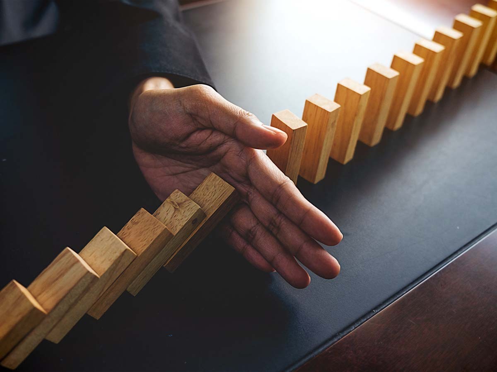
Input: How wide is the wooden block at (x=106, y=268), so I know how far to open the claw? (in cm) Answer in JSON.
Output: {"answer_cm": 2.4}
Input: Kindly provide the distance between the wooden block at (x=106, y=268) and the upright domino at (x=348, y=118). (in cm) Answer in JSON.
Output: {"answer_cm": 22.6}
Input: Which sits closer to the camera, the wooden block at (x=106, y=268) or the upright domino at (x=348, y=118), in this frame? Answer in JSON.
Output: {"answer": "wooden block"}
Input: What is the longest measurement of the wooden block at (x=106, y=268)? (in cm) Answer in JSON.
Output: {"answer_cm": 7.1}
